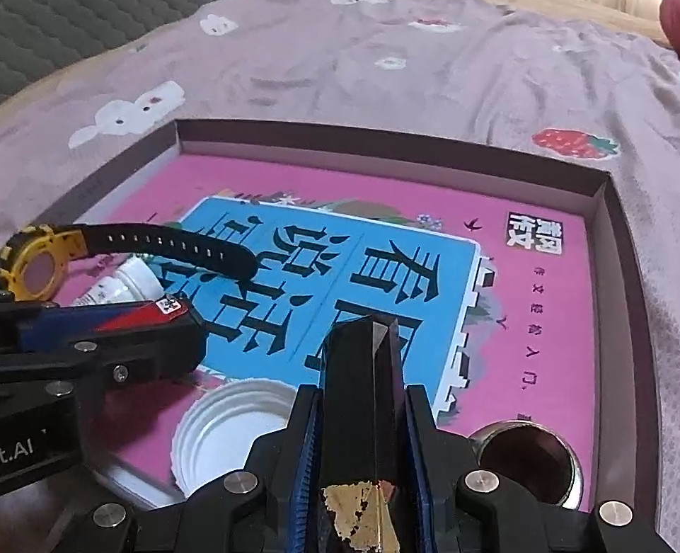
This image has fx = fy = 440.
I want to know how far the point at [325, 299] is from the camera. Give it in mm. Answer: 190 millimetres
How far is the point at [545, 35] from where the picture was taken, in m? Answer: 0.56 metres
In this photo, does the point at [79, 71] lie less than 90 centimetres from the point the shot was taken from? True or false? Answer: True
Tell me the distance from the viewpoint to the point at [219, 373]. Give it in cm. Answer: 16 centimetres
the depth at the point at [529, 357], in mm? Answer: 158 millimetres
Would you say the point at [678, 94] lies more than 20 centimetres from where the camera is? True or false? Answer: True
